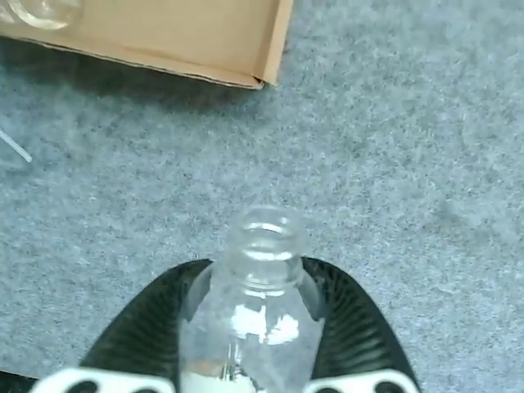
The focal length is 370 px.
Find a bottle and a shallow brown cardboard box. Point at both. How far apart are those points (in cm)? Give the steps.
Bottle: at (41, 14), depth ~ 18.3 cm
Shallow brown cardboard box: at (223, 41), depth ~ 18.7 cm
Offset across the image ~ 9.1 cm
Depth offset = 18.7 - 18.3 = 0.4 cm
Distance = sqrt(offset across the image**2 + depth offset**2) = sqrt(9.1**2 + 0.4**2) = 9.1 cm
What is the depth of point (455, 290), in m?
0.237
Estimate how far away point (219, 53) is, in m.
0.188
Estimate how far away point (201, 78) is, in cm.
15.9
